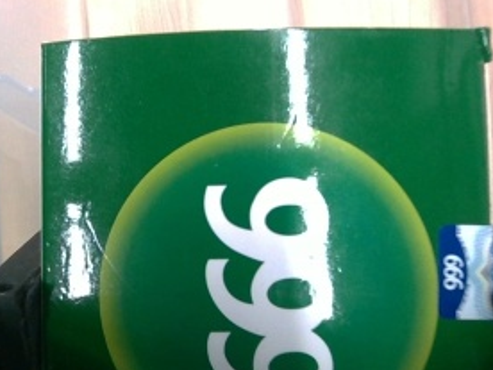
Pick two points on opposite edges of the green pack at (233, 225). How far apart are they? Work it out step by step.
Real span ≈ 7.8 cm
Edges: (43, 225), (488, 225)
Apparent span = 488 - 43 = 445 px
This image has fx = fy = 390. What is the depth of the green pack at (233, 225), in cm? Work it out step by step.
Depth = focal length · real span / apparent span = 390 · 7.8 / 445 = 6.8 cm
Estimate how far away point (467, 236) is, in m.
0.07
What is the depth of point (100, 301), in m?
0.07
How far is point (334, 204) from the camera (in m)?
0.07
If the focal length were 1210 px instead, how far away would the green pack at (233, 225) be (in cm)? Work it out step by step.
Depth = focal length · real span / apparent span = 1210 · 7.8 / 445 = 21.2 cm
